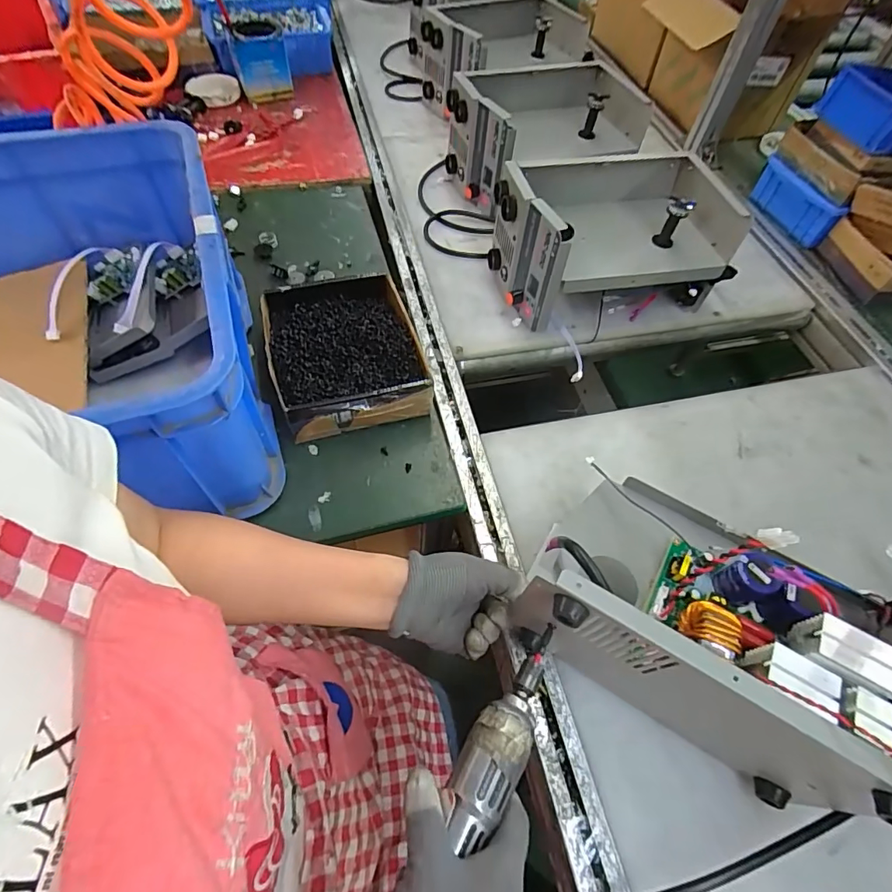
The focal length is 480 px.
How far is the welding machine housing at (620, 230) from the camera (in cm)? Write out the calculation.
Edge pixels: (492, 248), (749, 232)
True span ≈ 36.3 cm
Span in the image = √((749 − 492)² + (248 − 232)²) = 257 px
Distance = focal length × true span / span in the image = 480 × 36.3 / 257 = 67.8 cm
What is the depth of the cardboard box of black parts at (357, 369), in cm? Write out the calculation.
Edge pixels: (268, 372), (416, 338)
True span ≈ 18.8 cm
Span in the image = √((416 − 268)² + (372 − 338)²) = 152 px
Distance = focal length × true span / span in the image = 480 × 18.8 / 152 = 59.4 cm
